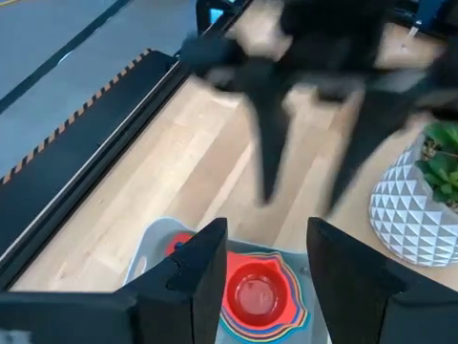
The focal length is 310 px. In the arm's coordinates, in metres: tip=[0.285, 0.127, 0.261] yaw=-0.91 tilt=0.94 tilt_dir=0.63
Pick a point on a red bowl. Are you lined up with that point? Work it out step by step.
Red bowl: at (257, 290)
Where the gripper would land, going straight down: (239, 320)
Error right in the picture: about 0.018 m
Error up in the picture: about 0.029 m
Picture right, in the arm's axes = (cos(yaw), sin(yaw)) = (cos(-0.91), sin(-0.91)) = (0.614, -0.790)
Picture up, in the arm's axes = (-sin(yaw), cos(yaw)) = (0.790, 0.614)
Move = error right * picture right + error up * picture up = 0.018 * (0.614, -0.790) + 0.029 * (0.790, 0.614) = (0.034, 0.004) m
Goal = tip + move = (0.285, 0.127) + (0.034, 0.004) = (0.319, 0.131) m
Length of the move = sqrt(0.034^2 + 0.004^2) = 0.034 m
Lined up (within 0.02 m)? 0.034 >= 0.02, so no
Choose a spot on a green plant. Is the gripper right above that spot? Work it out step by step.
Green plant: at (456, 177)
Where the gripper would land, going straight down: (239, 320)
Error right in the picture: about 0.190 m
Error up in the picture: about 0.106 m
Picture right, in the arm's axes = (cos(yaw), sin(yaw)) = (cos(-0.91), sin(-0.91)) = (0.614, -0.790)
Picture up, in the arm's axes = (-sin(yaw), cos(yaw)) = (0.790, 0.614)
Move = error right * picture right + error up * picture up = 0.190 * (0.614, -0.790) + 0.106 * (0.790, 0.614) = (0.200, -0.085) m
Goal = tip + move = (0.285, 0.127) + (0.200, -0.085) = (0.485, 0.042) m
Length of the move = sqrt(0.200^2 + (-0.085)^2) = 0.217 m
Lined up (within 0.02 m)? 0.217 >= 0.02, so no
